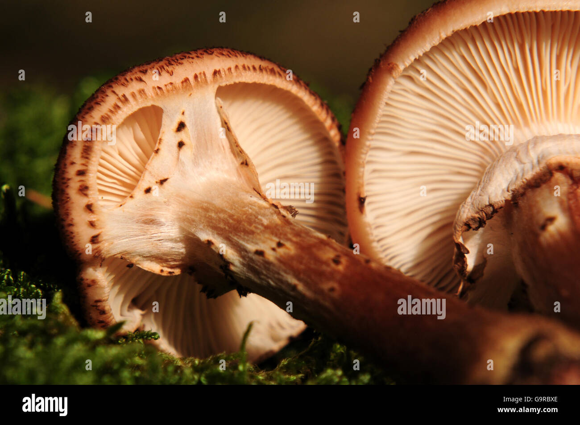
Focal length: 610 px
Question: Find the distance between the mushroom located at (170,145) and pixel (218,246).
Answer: 0.018 m

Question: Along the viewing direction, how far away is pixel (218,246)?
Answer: 0.097 m

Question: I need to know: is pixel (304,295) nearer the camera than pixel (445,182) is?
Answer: Yes

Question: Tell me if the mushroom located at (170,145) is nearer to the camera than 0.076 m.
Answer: No

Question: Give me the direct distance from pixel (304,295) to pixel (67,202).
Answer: 0.038 m

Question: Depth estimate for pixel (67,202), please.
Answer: 0.092 m

